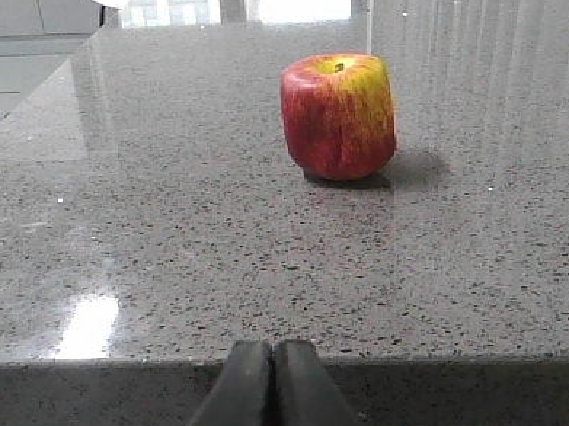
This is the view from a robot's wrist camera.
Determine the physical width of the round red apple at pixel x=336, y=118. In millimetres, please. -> 62mm wide.
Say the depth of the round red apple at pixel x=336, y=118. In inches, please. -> Around 15.2in.
